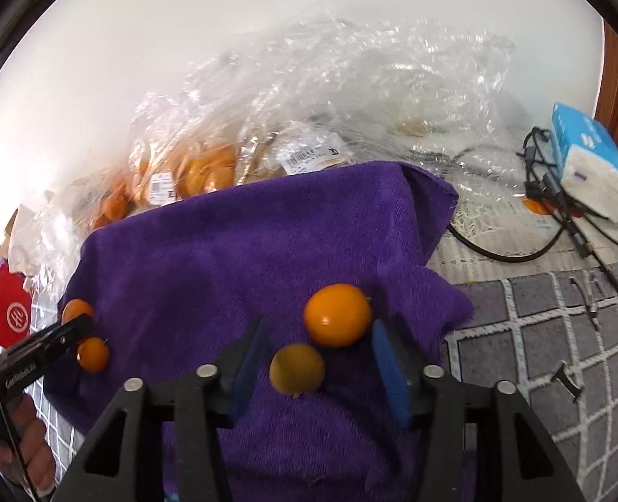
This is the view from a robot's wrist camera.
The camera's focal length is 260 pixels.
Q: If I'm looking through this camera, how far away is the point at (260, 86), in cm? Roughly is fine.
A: 21
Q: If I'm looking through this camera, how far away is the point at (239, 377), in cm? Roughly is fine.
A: 8
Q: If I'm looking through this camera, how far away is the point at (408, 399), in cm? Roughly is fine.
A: 6
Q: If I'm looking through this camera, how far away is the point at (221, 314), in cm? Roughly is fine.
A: 16
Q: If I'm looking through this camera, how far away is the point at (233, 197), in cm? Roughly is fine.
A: 19
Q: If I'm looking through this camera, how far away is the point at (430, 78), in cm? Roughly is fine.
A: 16
